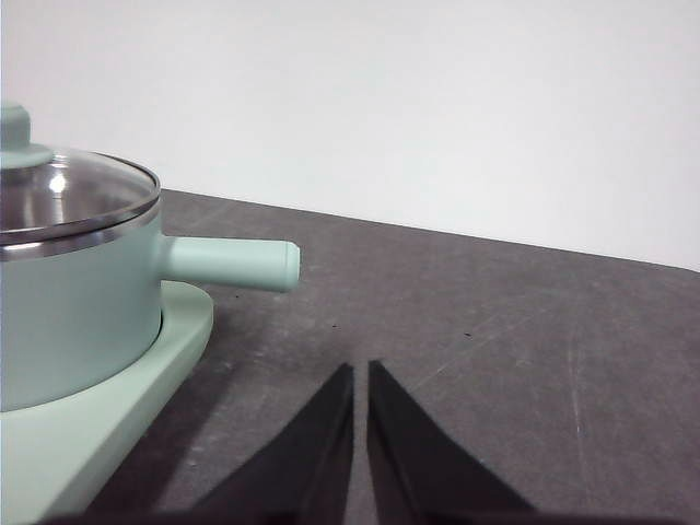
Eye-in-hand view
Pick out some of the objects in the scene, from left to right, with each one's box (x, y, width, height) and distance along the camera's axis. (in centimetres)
- light green cooking pot: [0, 102, 300, 309], 23.6 cm
- light green stove: [0, 281, 213, 244], 22.0 cm

